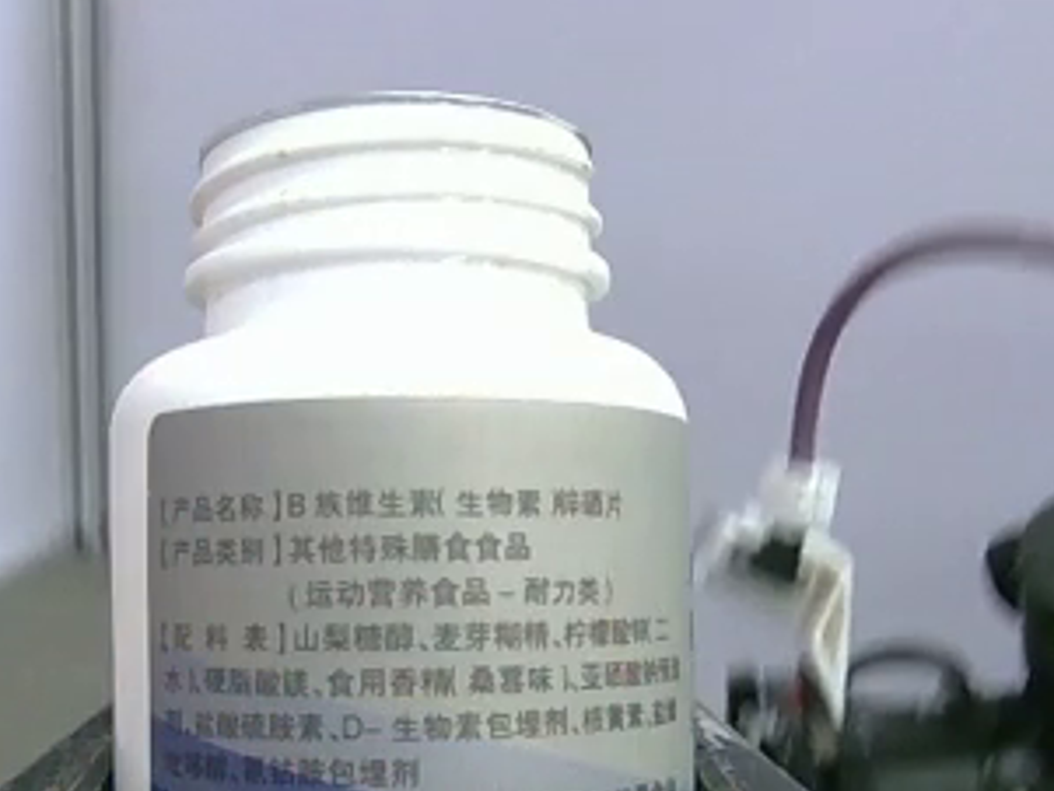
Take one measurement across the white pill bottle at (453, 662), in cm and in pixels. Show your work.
Actual size ≈ 4.6 cm
Edge pixels: (118, 667), (692, 659)
Size in pixels = √((692 − 118)² + (667 − 659)²) = 574 px
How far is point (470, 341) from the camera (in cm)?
10.2
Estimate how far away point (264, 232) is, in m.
0.109
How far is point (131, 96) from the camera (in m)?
0.981
